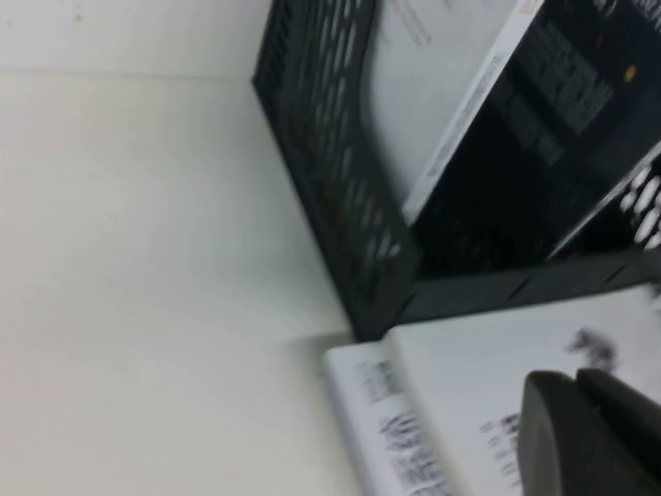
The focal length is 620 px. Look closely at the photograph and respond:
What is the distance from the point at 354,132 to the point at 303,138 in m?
0.077

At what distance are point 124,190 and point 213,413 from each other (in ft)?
0.543

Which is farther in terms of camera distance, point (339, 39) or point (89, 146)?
point (89, 146)

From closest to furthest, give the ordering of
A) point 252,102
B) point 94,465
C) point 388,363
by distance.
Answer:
point 94,465 → point 388,363 → point 252,102

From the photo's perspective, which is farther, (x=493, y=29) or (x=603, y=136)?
(x=603, y=136)

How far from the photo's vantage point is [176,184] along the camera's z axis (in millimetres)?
431

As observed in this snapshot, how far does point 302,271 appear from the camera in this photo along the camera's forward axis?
418mm

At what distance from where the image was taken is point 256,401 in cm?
35.1

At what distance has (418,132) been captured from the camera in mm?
325

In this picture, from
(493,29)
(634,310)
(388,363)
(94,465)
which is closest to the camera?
(493,29)

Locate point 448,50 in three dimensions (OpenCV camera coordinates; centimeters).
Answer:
(5.7, -9.7, 29.4)

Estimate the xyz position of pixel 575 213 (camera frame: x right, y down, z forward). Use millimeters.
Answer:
(137, -24, 346)

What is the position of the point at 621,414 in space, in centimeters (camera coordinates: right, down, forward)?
(4.3, 2.3, 9.3)

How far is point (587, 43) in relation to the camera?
0.325 m

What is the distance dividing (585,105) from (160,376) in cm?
27.0

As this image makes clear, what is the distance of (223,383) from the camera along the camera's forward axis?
13.84 inches

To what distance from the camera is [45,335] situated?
339mm

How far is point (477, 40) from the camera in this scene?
0.904 ft

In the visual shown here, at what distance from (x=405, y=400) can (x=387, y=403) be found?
0.010 meters

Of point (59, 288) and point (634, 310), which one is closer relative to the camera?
point (59, 288)

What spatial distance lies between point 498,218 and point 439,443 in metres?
0.153

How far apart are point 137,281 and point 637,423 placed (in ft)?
1.070

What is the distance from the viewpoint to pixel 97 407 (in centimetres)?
32.4
